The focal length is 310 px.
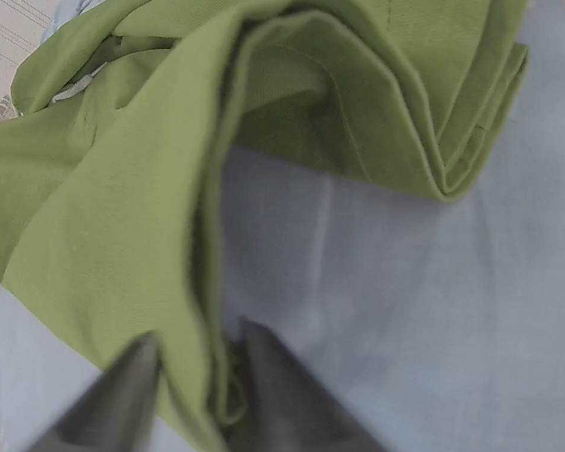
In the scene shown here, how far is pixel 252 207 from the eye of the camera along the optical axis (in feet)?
0.389

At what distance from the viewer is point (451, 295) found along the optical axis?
0.268ft

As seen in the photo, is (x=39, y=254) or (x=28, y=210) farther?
(x=28, y=210)

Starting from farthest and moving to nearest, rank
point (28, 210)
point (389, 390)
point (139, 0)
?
1. point (28, 210)
2. point (139, 0)
3. point (389, 390)

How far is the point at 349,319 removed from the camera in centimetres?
9.3

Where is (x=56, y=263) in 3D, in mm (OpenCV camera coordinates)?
(-101, 21, 117)

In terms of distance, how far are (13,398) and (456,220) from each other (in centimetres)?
30.9

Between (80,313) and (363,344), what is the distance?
10.8 cm

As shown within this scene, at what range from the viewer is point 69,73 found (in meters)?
0.174

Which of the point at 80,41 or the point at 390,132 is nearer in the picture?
the point at 390,132

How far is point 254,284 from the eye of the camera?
111 mm

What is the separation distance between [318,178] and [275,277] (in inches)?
1.45

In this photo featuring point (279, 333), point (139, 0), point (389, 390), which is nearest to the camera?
point (389, 390)

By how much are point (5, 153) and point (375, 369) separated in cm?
30.7

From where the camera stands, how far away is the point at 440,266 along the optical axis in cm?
8.5

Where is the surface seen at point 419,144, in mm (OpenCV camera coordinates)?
(38, -20, 82)

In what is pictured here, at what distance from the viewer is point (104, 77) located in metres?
0.168

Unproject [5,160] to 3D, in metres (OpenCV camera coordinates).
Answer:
(-0.236, -0.049, 0.192)

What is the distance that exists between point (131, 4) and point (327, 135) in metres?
0.141

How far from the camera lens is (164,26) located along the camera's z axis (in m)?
0.118

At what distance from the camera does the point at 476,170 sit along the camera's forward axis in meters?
0.085

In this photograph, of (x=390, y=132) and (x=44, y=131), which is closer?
(x=390, y=132)

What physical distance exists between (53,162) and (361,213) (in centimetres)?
22.7
